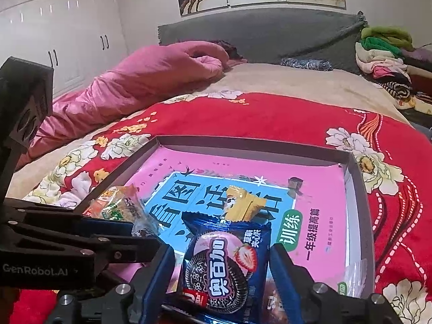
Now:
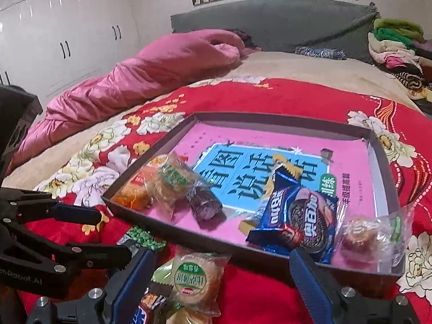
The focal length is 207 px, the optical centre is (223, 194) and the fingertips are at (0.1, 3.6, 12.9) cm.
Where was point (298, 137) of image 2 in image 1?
[266, 163]
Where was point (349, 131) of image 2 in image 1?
[324, 156]
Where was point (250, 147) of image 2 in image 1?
[209, 177]
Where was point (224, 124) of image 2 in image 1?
[186, 149]
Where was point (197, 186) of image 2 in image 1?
[137, 227]
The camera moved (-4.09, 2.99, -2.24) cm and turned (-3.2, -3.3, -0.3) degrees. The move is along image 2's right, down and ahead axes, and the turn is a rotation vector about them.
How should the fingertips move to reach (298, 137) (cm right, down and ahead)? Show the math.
In image 1: (266, 163)
Lens distortion: too large to triangulate
Depth ~ 28.7 cm
Right of the camera ~ 11.3 cm
Down from the camera ~ -8.5 cm
Offset = (right, down, depth) - fingertips = (11.3, -8.5, 28.7) - (0.1, 3.6, 12.9) = (11.2, -12.1, 15.8) cm
Would closing now pinch that exact spot? no
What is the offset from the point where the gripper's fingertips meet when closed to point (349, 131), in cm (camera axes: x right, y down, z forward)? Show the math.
In image 1: (324, 156)
Lens distortion: too large to triangulate
Depth ~ 25.3 cm
Right of the camera ~ 18.5 cm
Down from the camera ~ -9.2 cm
Offset = (right, down, depth) - fingertips = (18.5, -9.2, 25.3) - (0.1, 3.6, 12.9) = (18.4, -12.8, 12.4) cm
Would closing now pinch that exact spot? no
